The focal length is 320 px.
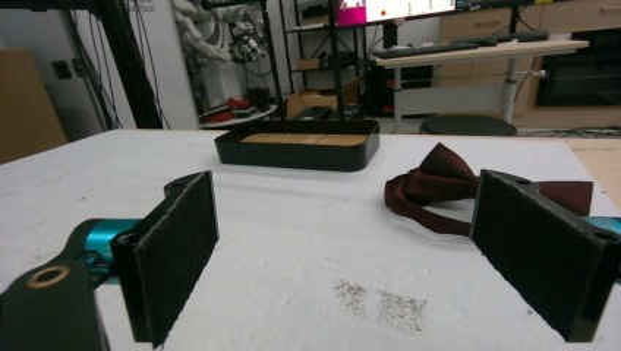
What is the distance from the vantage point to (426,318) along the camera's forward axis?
0.164 meters

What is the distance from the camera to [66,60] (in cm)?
186.3

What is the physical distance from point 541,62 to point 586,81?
30.4cm

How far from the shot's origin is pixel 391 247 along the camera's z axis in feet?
0.720

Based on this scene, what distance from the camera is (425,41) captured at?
7.967 ft

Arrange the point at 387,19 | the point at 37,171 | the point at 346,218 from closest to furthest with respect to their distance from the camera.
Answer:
the point at 346,218 → the point at 37,171 → the point at 387,19

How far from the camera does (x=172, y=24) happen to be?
2.230 meters

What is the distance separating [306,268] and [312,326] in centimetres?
4.7

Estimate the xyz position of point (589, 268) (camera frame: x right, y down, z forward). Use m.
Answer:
(0.054, 0.018, 0.062)

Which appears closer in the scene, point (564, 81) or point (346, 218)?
point (346, 218)

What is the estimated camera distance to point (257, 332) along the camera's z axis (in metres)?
0.168

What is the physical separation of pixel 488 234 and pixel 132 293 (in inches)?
3.69

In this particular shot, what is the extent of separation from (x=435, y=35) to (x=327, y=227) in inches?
100.53

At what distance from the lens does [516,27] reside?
1633mm

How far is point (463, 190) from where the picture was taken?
0.785ft

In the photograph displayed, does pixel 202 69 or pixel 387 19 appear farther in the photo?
pixel 202 69

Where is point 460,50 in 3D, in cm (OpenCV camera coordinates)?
(66.8, -55.4, 140.5)
